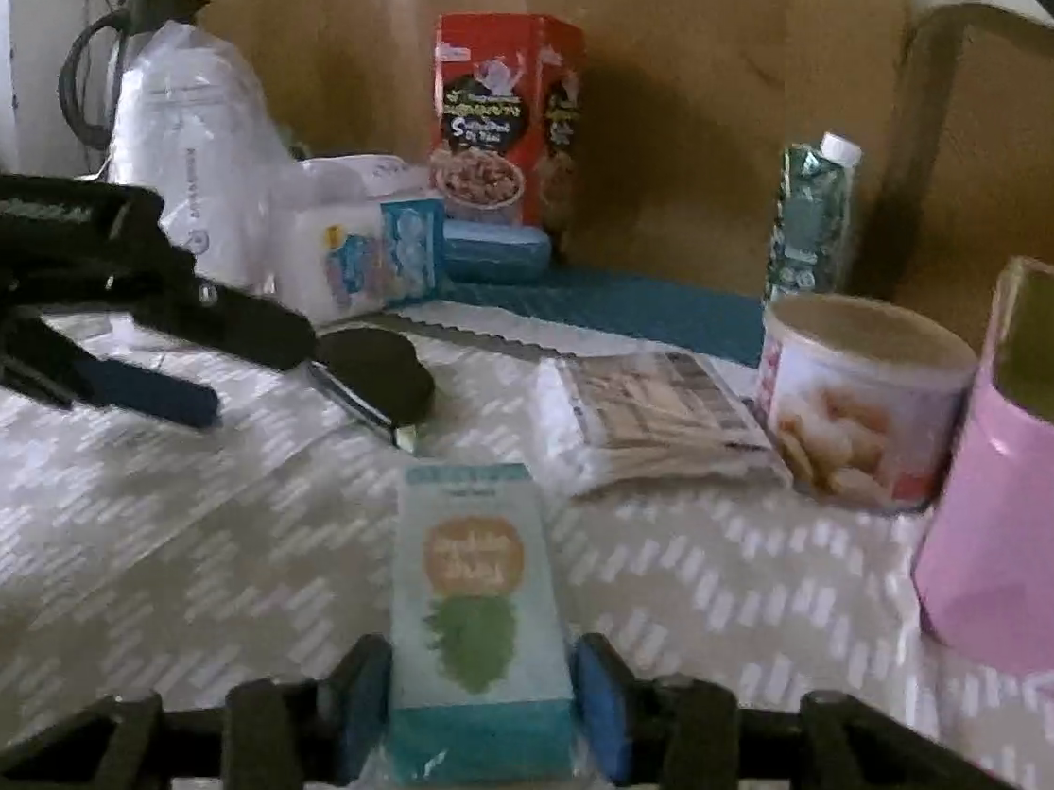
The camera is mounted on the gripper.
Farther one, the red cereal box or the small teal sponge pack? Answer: the red cereal box
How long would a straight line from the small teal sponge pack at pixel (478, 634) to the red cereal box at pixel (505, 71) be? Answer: 42.1 centimeters
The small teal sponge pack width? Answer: 3.4 centimeters
